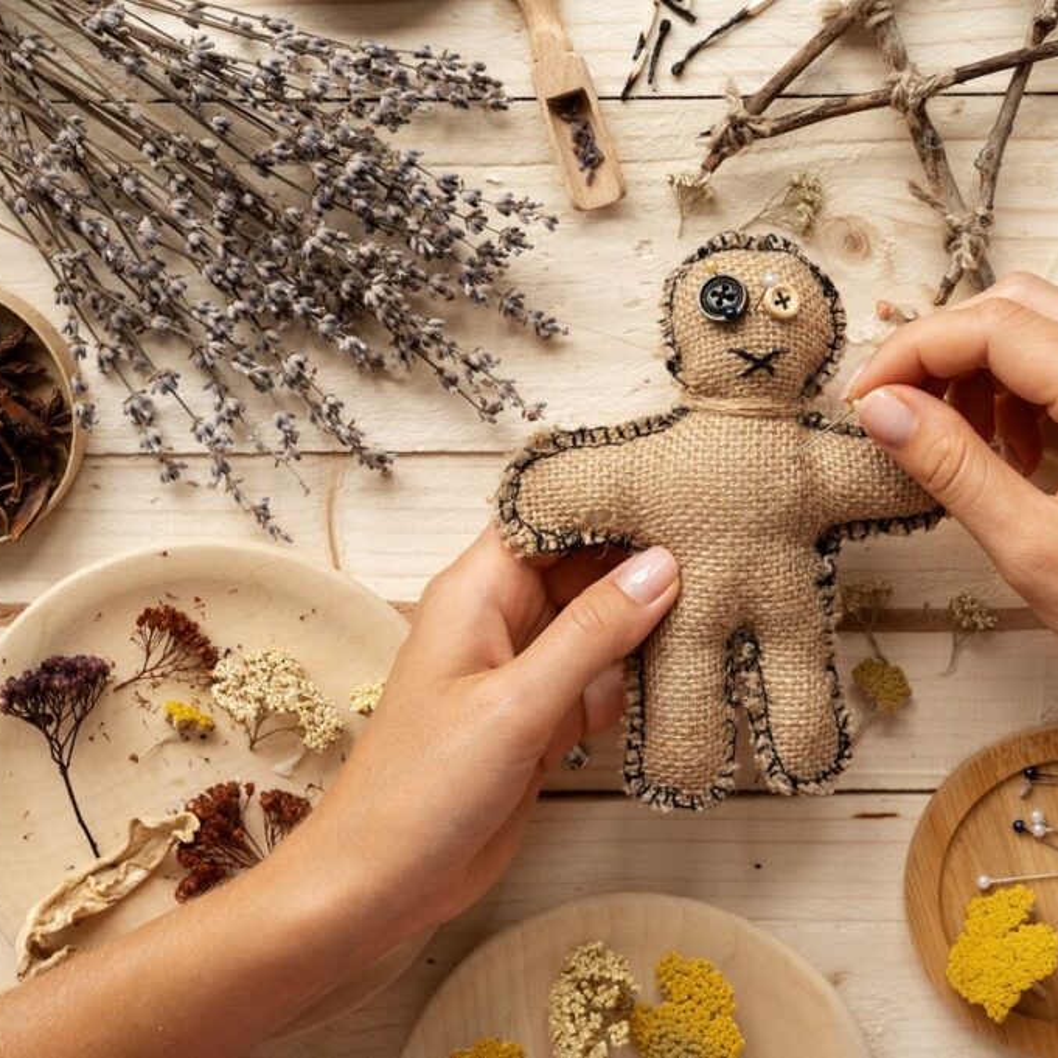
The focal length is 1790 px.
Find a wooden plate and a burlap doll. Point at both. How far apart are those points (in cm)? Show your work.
Wooden plate: at (135, 730), depth ~ 53.7 cm
Burlap doll: at (726, 524), depth ~ 46.7 cm
Offset in the image plane ~ 18.7 cm
Depth offset = 53.7 - 46.7 = 7.0 cm
Straight-line distance = sqrt(offset in the image plane**2 + depth offset**2) = sqrt(18.7**2 + 7.0**2) = 20.0 cm
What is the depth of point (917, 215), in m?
0.543
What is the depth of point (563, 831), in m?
0.551
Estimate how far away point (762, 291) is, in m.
0.464
